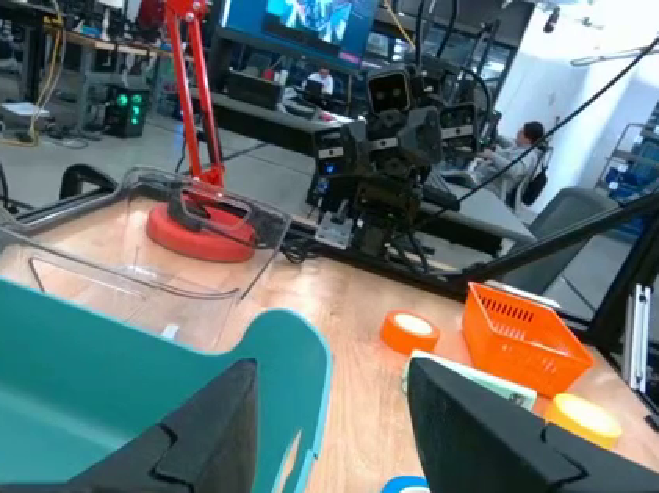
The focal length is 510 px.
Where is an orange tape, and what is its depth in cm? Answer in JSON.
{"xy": [410, 334], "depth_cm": 53.0}
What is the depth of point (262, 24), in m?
1.092
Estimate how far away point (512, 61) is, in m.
4.099
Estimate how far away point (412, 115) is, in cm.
55.2
